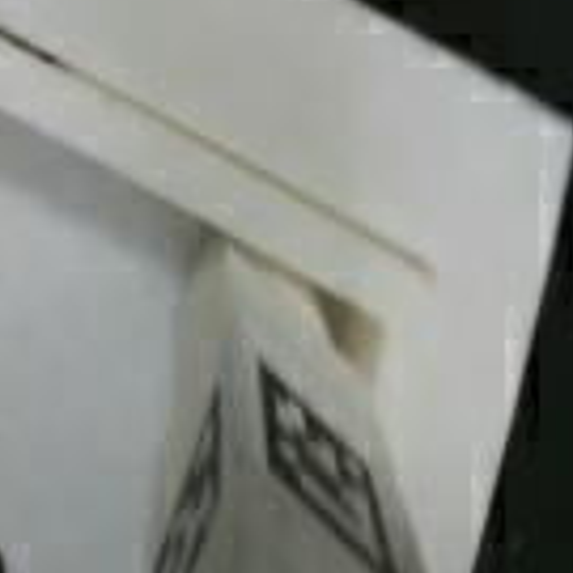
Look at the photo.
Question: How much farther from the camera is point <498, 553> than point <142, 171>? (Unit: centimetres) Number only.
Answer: 5.3

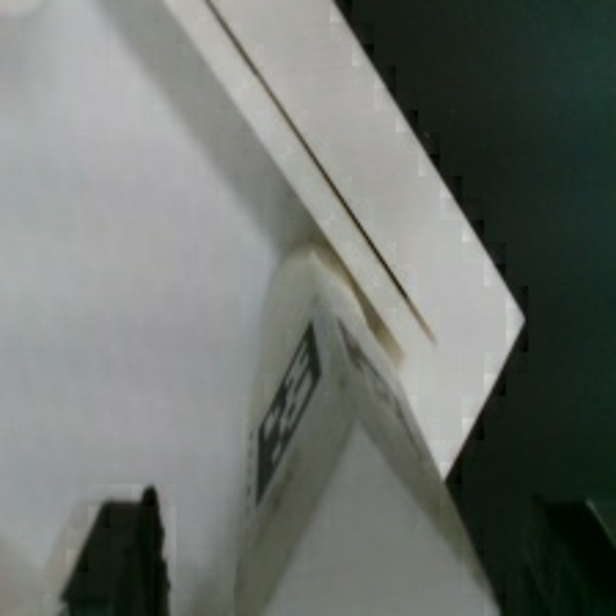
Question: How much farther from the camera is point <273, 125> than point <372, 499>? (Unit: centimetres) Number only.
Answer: 5.3

